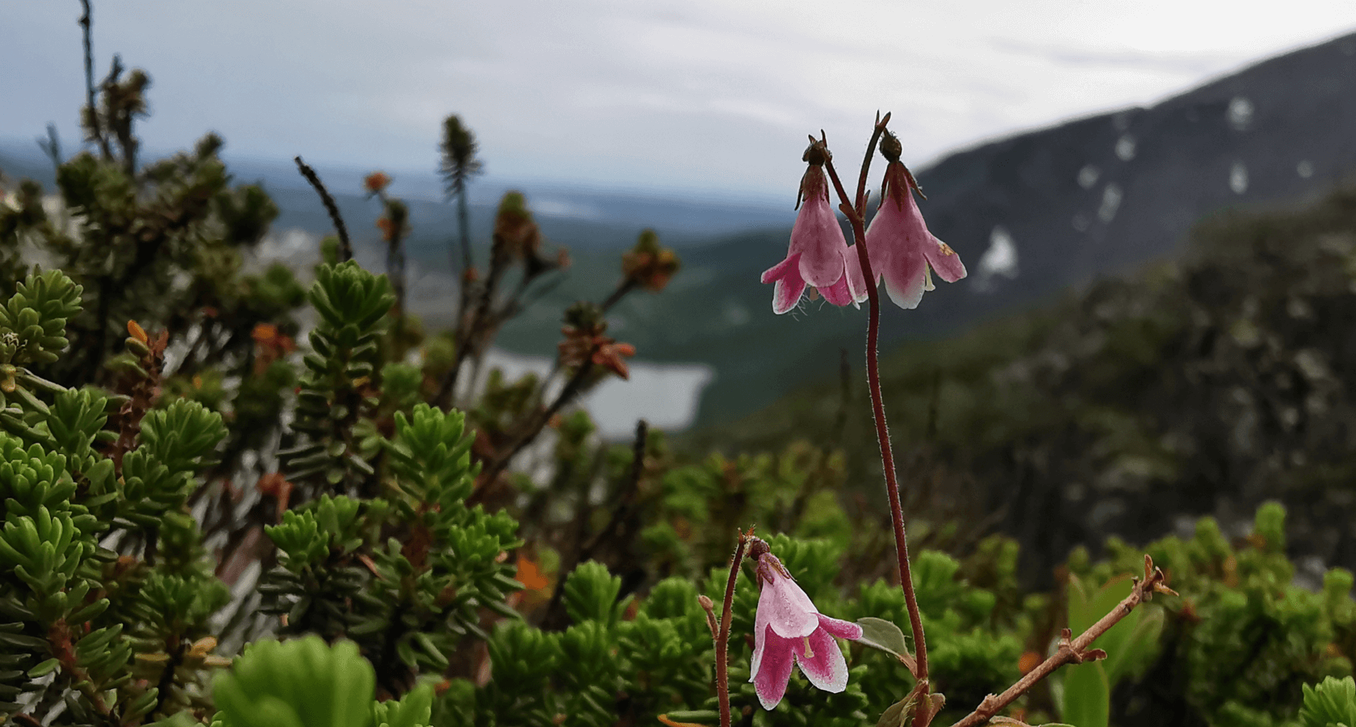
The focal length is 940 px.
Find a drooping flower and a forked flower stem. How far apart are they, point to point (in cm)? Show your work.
Drooping flower: at (906, 237), depth ≈ 9.0 cm
Forked flower stem: at (876, 397), depth ≈ 8.1 cm
Difference across the image ≈ 1.6 cm
Depth difference = 9.0 - 8.1 = 0.9 cm
Straight-line distance = √(difference across the image² + depth difference²) = √(1.6² + 0.9²) = 1.8 cm
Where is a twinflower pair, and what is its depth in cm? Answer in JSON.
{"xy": [885, 243], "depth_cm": 9.0}
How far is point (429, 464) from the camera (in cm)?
9.5
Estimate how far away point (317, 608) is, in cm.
9.3
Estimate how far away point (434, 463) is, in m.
0.10
